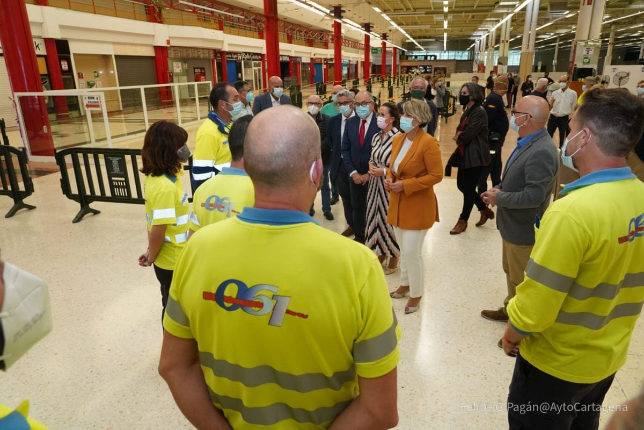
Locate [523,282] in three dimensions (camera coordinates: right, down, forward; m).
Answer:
(0.82, 0.28, 1.61)

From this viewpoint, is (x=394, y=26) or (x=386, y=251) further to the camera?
(x=394, y=26)

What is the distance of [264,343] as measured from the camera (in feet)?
3.36

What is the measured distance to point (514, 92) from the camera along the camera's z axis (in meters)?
16.7

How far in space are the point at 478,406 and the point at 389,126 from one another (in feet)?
7.81

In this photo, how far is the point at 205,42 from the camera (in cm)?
2389

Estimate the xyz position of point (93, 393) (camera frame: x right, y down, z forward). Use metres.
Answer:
(-1.45, 1.13, 2.52)

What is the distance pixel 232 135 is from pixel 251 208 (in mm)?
1145

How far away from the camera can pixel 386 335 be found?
1020 mm

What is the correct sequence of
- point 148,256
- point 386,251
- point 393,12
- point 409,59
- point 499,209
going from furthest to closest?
1. point 409,59
2. point 393,12
3. point 386,251
4. point 499,209
5. point 148,256

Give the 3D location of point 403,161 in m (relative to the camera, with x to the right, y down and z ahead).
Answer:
(0.65, -0.43, 3.19)

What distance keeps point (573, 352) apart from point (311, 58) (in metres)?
41.7

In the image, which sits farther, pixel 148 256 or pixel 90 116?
pixel 90 116

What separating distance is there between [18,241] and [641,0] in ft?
94.2

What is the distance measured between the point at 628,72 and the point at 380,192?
1378 centimetres

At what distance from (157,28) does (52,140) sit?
13554 mm

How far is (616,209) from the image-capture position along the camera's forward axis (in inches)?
56.0

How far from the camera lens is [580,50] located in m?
14.3

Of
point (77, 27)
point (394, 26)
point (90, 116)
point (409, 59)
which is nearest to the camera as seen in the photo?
point (90, 116)

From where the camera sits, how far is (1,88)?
47.6 feet

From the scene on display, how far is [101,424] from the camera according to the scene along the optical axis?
2299 mm

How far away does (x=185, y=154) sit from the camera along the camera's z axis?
269 cm

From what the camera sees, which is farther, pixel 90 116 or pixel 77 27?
pixel 77 27
